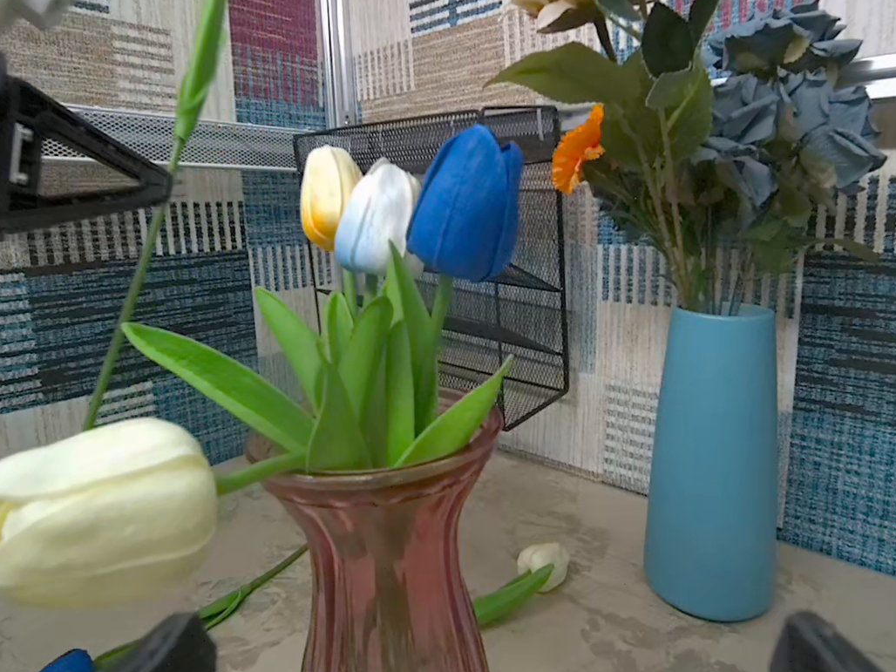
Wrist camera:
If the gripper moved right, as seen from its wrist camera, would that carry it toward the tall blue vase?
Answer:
yes
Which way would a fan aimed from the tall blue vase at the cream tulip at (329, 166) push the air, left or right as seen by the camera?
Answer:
left
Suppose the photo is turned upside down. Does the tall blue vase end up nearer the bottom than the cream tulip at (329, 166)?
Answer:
no
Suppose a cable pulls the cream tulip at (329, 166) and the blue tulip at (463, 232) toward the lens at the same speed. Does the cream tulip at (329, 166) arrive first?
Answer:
no
